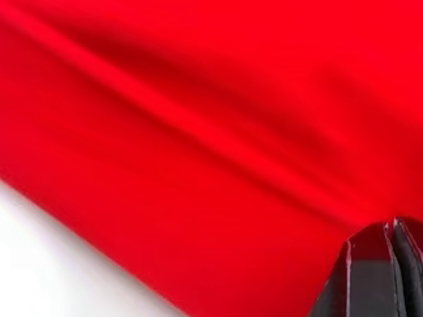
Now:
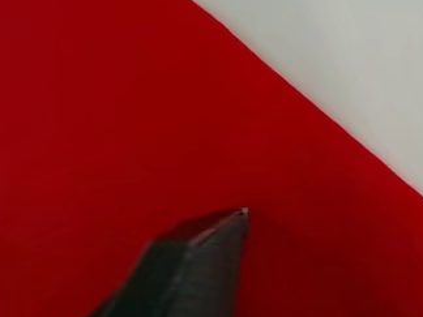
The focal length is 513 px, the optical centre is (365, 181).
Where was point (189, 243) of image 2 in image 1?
on the gripper
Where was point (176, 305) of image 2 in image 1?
on the gripper
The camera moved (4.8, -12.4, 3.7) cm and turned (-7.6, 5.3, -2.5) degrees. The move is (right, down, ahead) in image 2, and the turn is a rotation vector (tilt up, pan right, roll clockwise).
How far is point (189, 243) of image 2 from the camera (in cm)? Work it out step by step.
Same point in image 1: it moves with the camera, so can't triangulate
Estimated depth: about 7.1 cm
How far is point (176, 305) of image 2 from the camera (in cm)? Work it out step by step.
Same point in image 1: it moves with the camera, so can't triangulate
Estimated depth: about 6.3 cm
